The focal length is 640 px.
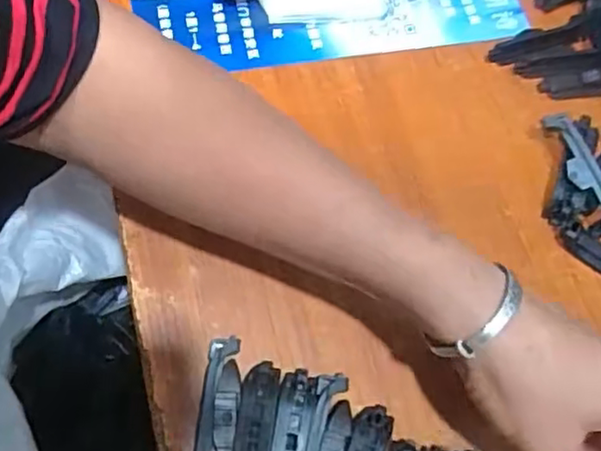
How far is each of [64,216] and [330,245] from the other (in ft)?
0.80

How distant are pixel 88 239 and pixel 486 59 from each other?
31.3cm

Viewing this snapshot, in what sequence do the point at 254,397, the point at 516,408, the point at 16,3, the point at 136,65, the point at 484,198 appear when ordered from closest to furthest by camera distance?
the point at 16,3 → the point at 136,65 → the point at 516,408 → the point at 254,397 → the point at 484,198

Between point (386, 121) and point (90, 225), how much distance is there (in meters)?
0.23

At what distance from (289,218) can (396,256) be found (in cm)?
5.0

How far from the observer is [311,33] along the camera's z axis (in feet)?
1.46

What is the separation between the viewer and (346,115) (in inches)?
16.77

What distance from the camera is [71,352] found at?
46.2 cm

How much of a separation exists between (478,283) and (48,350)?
0.31 meters

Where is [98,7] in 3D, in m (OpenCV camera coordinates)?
(-0.092, -0.099, 0.271)

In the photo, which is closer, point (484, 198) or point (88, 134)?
point (88, 134)

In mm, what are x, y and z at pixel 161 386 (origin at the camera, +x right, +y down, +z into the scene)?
(-78, 87, 357)

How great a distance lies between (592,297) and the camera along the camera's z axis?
0.42 meters

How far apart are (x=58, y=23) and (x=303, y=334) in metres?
0.22

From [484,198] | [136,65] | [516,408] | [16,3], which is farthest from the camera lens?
[484,198]

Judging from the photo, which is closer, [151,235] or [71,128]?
[71,128]

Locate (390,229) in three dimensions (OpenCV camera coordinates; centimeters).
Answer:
(3.8, 0.1, 29.2)

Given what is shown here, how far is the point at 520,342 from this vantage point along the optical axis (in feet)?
0.96

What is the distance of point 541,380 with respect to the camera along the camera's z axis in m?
0.30

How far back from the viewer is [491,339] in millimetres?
293

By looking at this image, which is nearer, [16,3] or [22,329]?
[16,3]

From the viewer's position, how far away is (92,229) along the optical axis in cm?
46.4

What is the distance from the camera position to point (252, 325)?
37.4 centimetres
